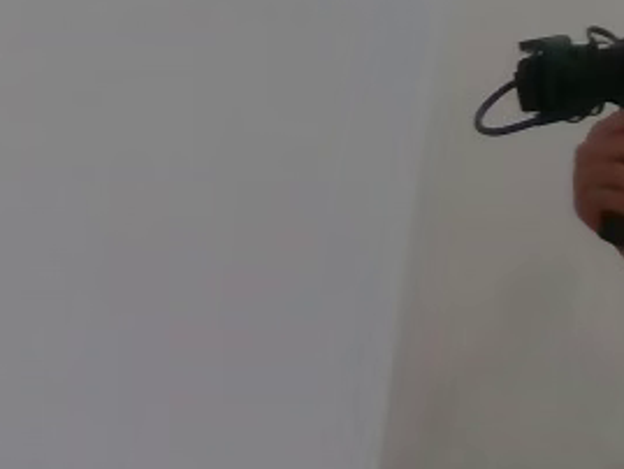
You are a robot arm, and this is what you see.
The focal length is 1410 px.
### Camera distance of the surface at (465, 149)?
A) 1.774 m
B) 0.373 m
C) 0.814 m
A)

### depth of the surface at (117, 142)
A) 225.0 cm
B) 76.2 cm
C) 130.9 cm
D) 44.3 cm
B)

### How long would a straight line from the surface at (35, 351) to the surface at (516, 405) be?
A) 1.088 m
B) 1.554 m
A)

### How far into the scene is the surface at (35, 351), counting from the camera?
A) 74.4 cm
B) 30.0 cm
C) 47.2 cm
A)

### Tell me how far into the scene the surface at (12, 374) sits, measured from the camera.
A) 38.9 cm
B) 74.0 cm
B)

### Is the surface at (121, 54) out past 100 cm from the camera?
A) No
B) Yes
A)

